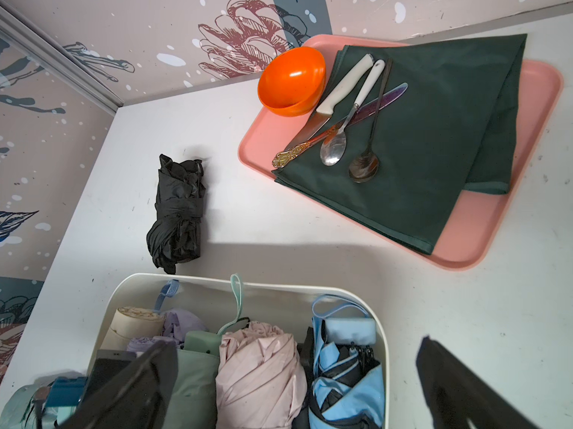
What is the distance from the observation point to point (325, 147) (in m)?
0.379

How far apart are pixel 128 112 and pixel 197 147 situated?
30.3cm

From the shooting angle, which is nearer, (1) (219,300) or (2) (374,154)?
(2) (374,154)

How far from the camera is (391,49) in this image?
388mm

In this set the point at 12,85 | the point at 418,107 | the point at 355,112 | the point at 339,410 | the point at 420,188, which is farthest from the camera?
the point at 12,85

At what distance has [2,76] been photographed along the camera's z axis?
21.49 inches

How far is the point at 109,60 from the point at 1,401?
0.686 meters

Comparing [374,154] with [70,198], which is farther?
[70,198]

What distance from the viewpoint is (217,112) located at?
52.4 cm

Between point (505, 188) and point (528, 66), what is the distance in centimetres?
16.2

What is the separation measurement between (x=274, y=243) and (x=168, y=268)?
166 mm

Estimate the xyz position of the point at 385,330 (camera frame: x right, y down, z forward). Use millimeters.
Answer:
(112, 122, 283)

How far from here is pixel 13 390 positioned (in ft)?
1.606

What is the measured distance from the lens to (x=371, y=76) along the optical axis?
0.381 meters

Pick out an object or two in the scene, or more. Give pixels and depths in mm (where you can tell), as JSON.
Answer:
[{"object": "pink umbrella", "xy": [259, 371], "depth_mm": 222}, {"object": "black umbrella", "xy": [175, 212], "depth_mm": 407}, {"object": "orange bowl", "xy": [293, 82], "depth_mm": 416}, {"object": "cream-white storage box", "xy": [382, 339]}, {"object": "pink tray", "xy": [479, 240], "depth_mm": 271}]

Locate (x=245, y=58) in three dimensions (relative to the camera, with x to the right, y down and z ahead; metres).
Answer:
(-0.085, -0.309, 0.533)

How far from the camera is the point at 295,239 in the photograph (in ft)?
1.190

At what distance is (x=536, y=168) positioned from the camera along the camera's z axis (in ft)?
0.897
